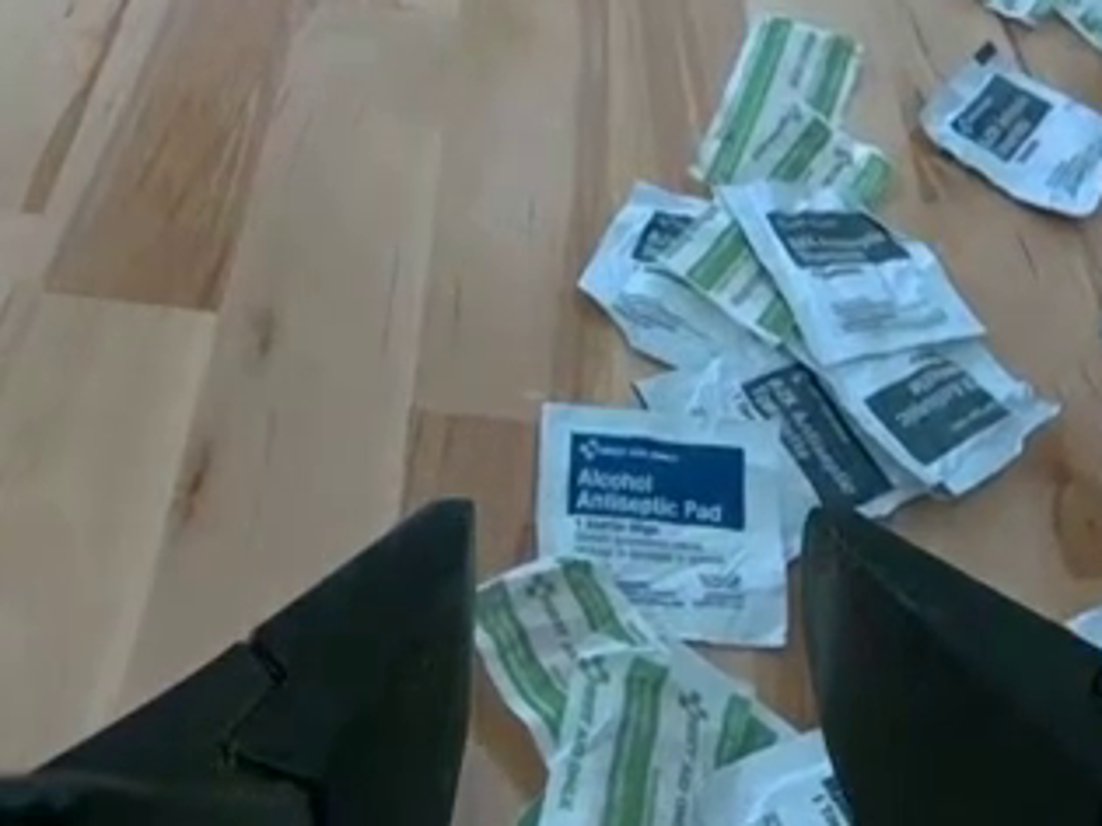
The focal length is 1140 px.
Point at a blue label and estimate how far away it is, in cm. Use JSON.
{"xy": [673, 484], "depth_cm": 23.9}
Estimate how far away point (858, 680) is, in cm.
9.2
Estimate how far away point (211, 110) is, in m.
0.286
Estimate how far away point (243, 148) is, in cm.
27.9
